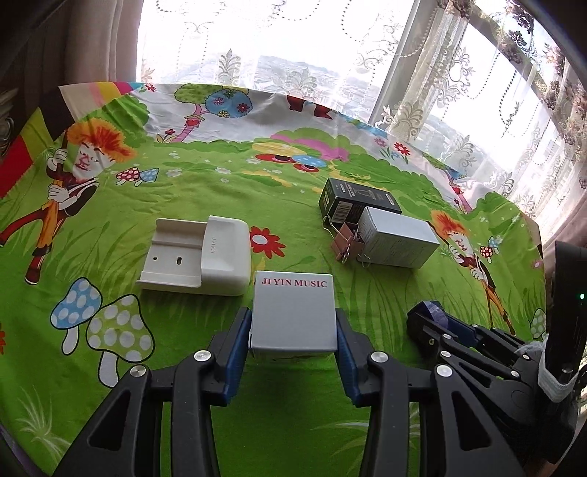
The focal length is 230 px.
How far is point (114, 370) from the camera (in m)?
0.097
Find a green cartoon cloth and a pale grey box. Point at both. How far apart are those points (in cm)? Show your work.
Green cartoon cloth: at (174, 151), depth ≈ 27.7 cm
Pale grey box: at (294, 313), depth ≈ 10.0 cm
Gap across the image ≈ 24.6 cm
Depth gap = 27.7 - 10.0 = 17.7 cm
Total distance = √(gap across the image² + depth gap²) = √(24.6² + 17.7²) = 30.3 cm
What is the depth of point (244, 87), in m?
0.392
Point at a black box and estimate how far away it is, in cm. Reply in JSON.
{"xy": [343, 201], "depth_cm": 21.0}
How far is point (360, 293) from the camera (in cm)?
18.6
